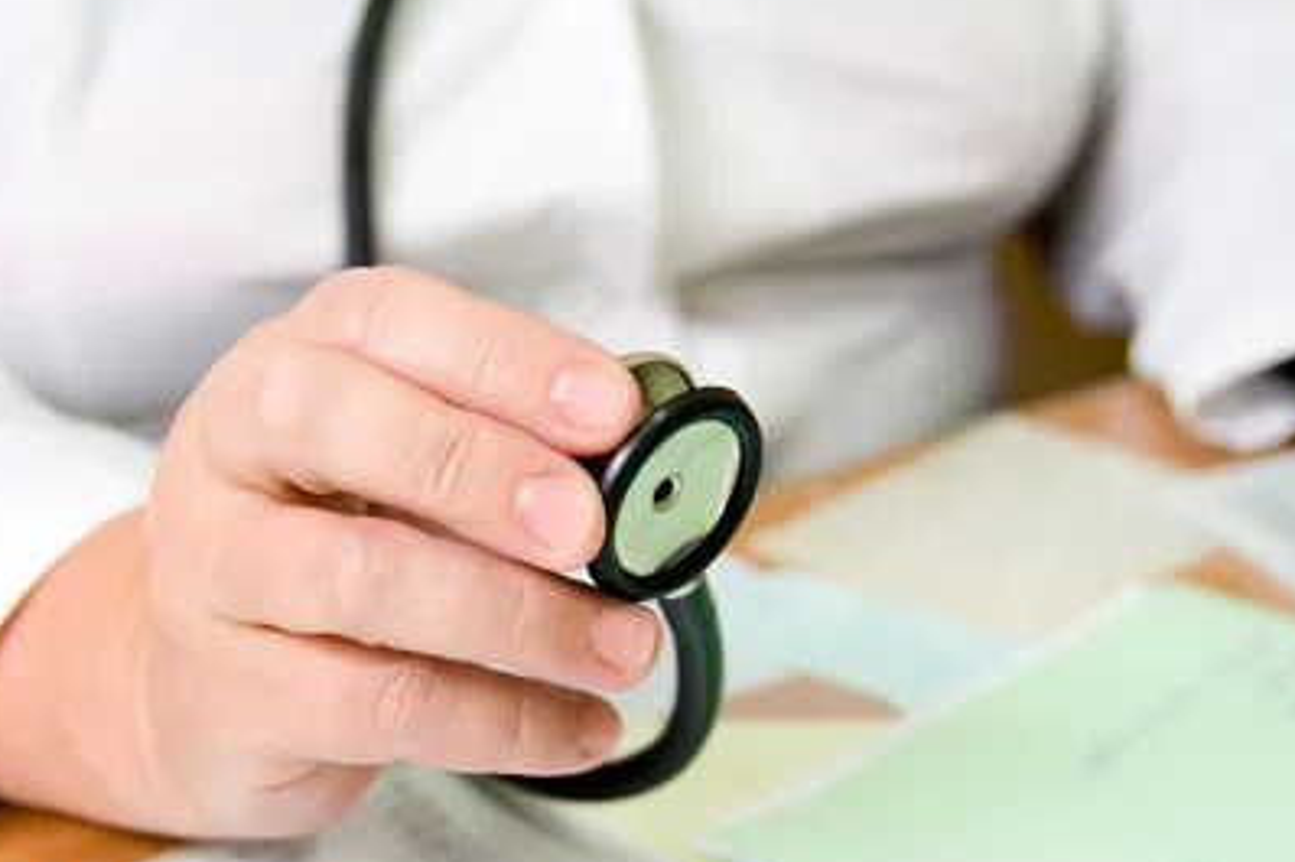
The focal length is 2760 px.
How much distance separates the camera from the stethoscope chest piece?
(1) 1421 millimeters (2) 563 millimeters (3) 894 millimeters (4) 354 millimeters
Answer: (2)
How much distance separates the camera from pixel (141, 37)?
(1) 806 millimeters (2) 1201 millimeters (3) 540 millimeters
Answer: (1)
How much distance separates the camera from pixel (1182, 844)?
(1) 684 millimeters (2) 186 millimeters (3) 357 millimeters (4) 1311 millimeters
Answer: (1)
